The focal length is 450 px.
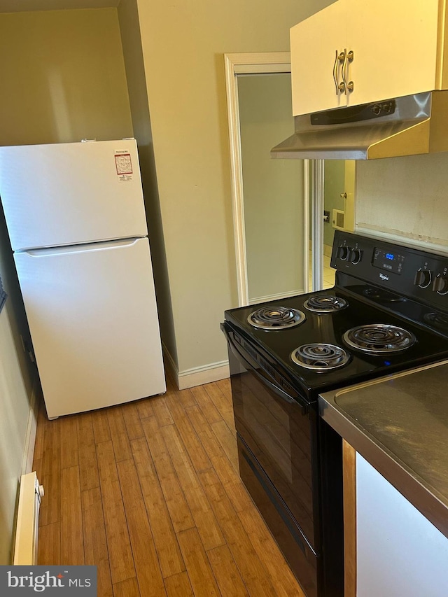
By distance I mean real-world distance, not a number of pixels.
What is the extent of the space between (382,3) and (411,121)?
324 mm

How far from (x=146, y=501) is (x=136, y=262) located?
131 centimetres

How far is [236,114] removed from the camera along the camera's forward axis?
107 inches

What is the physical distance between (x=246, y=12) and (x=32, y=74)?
4.60 ft

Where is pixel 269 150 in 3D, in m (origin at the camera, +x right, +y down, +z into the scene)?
(0.39, -1.28, 3.90)

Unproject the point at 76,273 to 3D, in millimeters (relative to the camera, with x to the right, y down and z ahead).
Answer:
(-848, -145, 2600)

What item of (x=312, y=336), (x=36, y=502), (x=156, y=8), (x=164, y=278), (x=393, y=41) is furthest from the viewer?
(x=164, y=278)

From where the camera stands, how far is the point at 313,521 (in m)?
1.36

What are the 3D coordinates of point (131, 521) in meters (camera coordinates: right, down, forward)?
(-0.41, 0.99, 2.00)

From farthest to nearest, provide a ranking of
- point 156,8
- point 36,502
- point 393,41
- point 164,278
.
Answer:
point 164,278 > point 156,8 > point 36,502 > point 393,41

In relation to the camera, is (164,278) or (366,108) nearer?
(366,108)

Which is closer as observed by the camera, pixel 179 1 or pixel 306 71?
pixel 306 71

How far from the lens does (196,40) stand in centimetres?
252

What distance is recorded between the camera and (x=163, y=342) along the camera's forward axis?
3.45 metres

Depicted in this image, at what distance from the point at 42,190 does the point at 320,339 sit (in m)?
1.76

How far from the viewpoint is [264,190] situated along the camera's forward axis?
400 centimetres

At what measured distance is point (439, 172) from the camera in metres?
1.44

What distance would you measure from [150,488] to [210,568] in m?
0.55

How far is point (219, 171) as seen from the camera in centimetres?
277

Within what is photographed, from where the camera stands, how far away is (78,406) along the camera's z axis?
281 cm

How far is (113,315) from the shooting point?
273 cm

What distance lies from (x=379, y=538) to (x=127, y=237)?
2062 mm

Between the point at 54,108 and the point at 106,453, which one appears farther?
the point at 54,108
